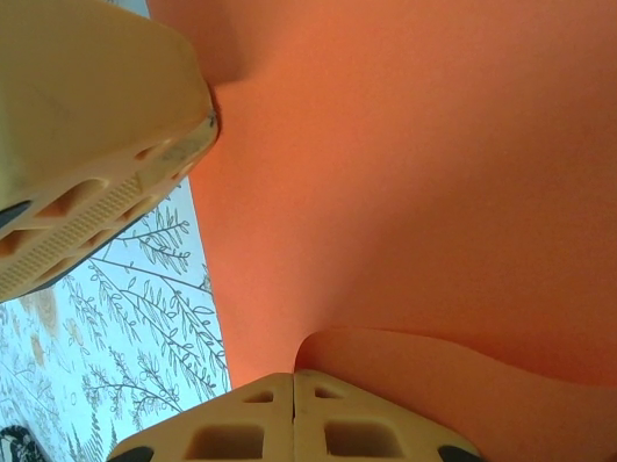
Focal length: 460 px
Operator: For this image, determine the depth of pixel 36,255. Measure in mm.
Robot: That's 88 millimeters.
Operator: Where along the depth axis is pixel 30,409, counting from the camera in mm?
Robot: I'd say 311 millimeters.
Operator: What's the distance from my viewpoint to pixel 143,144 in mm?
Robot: 70 millimeters, roughly.
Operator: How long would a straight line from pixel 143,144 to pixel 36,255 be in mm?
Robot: About 38 millimeters apart.
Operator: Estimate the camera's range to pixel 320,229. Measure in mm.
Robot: Estimated at 83 millimeters.
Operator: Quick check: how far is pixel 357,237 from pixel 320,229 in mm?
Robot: I get 8 millimeters.
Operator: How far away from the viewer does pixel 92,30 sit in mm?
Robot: That's 66 millimeters.
